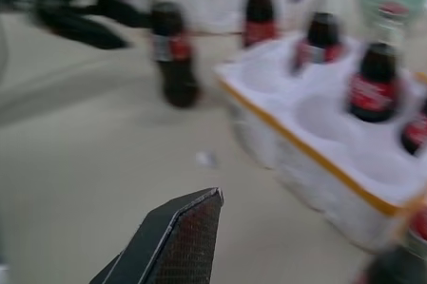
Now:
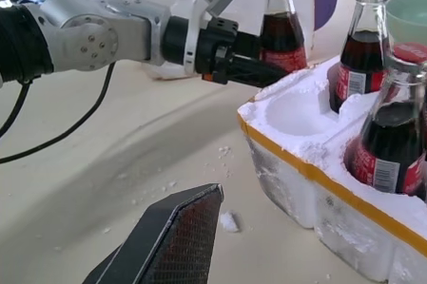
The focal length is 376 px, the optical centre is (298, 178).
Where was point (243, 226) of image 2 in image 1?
[219, 164]
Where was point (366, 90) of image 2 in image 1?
[323, 61]
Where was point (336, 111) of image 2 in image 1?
[296, 76]
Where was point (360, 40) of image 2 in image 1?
[321, 21]
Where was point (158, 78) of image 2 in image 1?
hidden
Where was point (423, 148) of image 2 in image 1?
[355, 109]
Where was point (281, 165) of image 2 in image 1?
[249, 116]
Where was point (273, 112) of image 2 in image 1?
[247, 73]
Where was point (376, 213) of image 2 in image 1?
[313, 152]
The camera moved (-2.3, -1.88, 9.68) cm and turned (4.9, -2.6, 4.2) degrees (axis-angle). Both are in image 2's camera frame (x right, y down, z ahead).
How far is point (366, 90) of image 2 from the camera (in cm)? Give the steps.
In image 1: (323, 61)
Lens distortion: small
With the camera's turn undone = (323, 61) rotated by (-4.9, 2.6, -4.2) degrees = (332, 93)
Disparity in x = 332 - 366 = -34 px
Pixels from centre = 332 - 298 = 34 px
Depth = (focal length * move right - pixels from centre * move ahead) / disparity = (376 * (-2.3) - 34 * 9.68) / (-34) = (-864.8 - 329.12) / (-34) = -1193.92 / (-34) = 35.1 cm
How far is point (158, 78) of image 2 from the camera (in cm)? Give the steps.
In image 1: hidden, so can't triangulate
Depth by eye: about 54.8 cm
